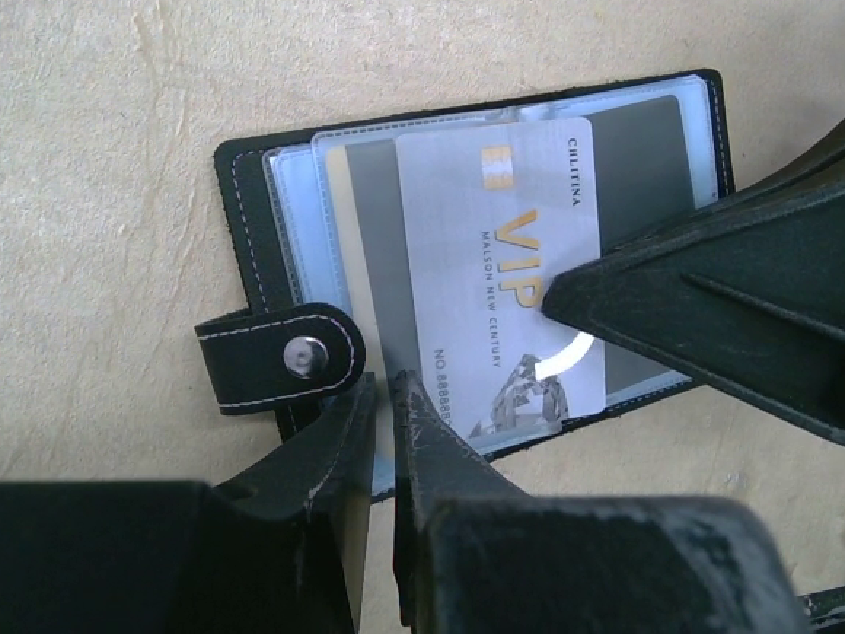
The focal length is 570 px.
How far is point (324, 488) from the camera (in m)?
0.074
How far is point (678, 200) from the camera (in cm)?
17.6
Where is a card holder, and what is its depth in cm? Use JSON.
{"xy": [278, 277], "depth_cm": 14.1}
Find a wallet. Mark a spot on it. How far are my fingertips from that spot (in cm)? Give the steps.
Where the fingertips would meet: at (385, 384), depth ≈ 14.8 cm
Wallet: at (362, 239), depth ≈ 14.5 cm
Forward = object depth - fingertip depth = 14.5 - 14.8 = -0.3 cm
Right of the fingertips ≈ -0.6 cm
Down from the fingertips ≈ -3.7 cm
Straight-line distance = √(forward² + right² + down²) = √((-0.3)² + (-0.6)² + (-3.7)²) = 3.8 cm
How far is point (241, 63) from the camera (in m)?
0.140
